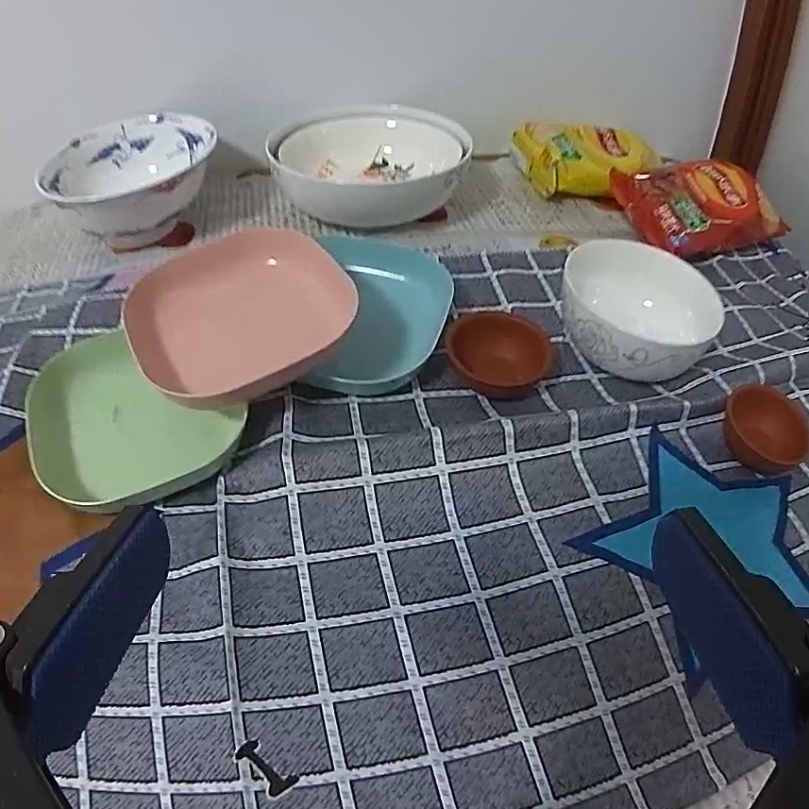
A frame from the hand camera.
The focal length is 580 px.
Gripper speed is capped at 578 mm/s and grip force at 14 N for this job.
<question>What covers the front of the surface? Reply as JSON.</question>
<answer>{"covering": "cloth", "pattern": "checked", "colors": ["grey", "white"]}</answer>
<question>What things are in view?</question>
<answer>There are white patterned bowls, small brown bowls, pink, green and blue plates, and a yellow and a red packet on cloths.</answer>
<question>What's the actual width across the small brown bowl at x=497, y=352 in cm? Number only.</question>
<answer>7.3</answer>
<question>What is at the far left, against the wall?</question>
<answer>It is a white bowl with a blue pattern.</answer>
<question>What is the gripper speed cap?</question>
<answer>The gripper speed cap is 578 mm/s.</answer>
